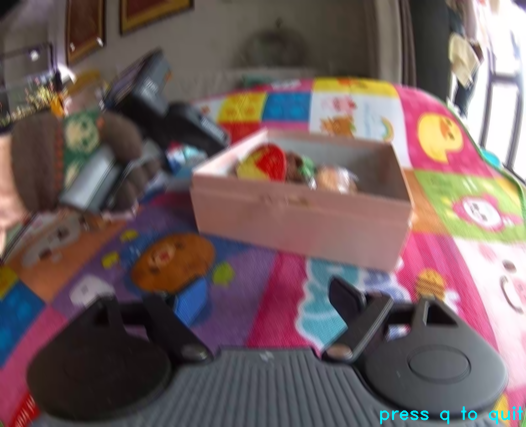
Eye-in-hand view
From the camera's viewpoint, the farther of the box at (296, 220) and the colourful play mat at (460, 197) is the colourful play mat.
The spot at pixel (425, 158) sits 391 millimetres from the camera.
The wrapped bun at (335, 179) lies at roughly 245 millimetres from the camera.
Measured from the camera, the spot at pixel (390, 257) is 182 millimetres away.
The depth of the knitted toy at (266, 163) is 257 millimetres.
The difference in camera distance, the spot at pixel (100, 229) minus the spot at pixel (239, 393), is 226 millimetres.
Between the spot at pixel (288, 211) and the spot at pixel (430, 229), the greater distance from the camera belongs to the spot at pixel (430, 229).
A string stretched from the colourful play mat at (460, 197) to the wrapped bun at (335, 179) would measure 242 millimetres.
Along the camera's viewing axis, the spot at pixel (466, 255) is 197 millimetres out.
